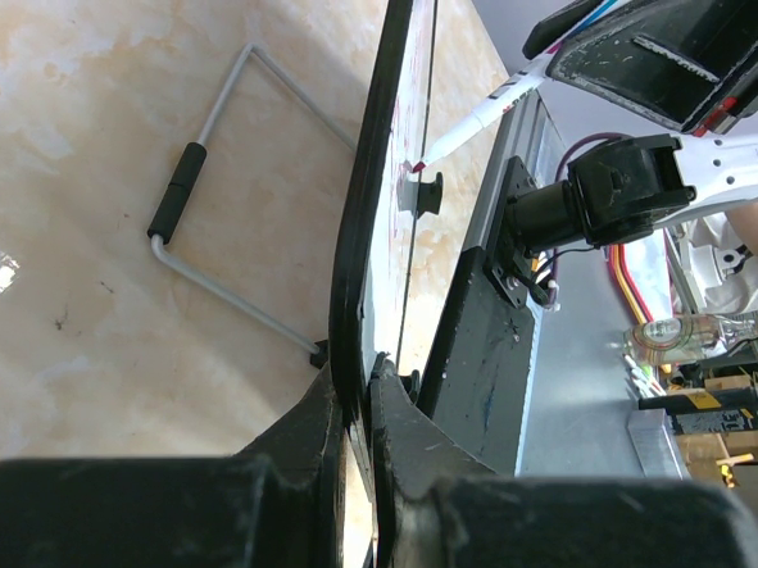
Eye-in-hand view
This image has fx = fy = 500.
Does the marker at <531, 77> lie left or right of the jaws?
Right.
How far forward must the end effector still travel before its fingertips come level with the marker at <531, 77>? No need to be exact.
0.12 metres.
